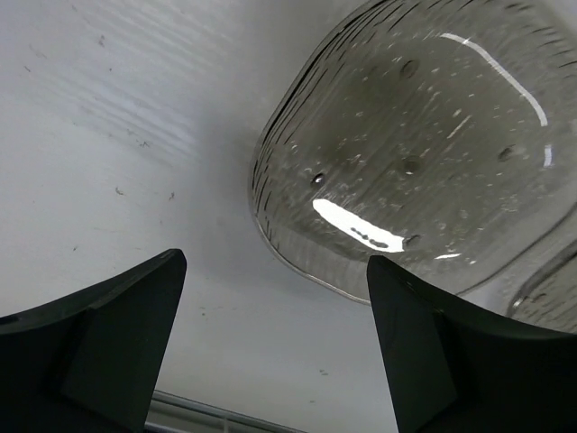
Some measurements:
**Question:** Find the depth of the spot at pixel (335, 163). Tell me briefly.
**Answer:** Estimated at 168 mm.

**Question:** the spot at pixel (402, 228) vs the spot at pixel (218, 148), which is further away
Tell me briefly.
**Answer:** It's the spot at pixel (402, 228).

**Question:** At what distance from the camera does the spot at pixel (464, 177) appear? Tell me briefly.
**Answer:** Roughly 172 mm.

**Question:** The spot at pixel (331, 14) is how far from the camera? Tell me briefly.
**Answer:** The camera is 133 mm from the spot at pixel (331, 14).

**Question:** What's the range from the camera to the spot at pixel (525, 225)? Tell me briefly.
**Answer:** Its depth is about 189 mm.

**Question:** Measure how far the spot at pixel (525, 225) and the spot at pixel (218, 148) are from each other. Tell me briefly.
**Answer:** Roughly 166 mm in a straight line.

